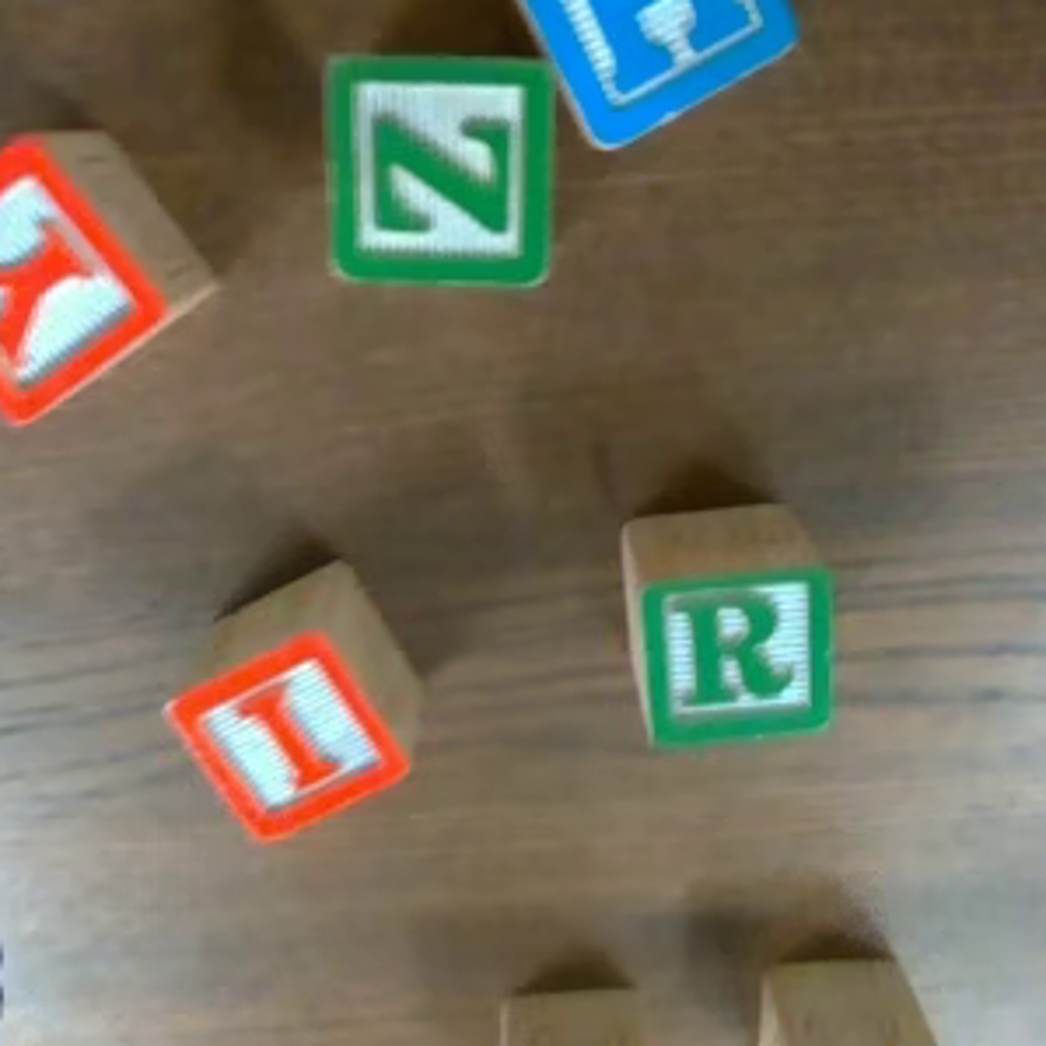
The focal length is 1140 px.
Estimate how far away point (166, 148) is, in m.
0.180
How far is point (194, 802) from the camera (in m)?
0.225
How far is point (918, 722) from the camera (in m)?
0.222
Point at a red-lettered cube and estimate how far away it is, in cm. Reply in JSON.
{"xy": [295, 722], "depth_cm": 18.5}
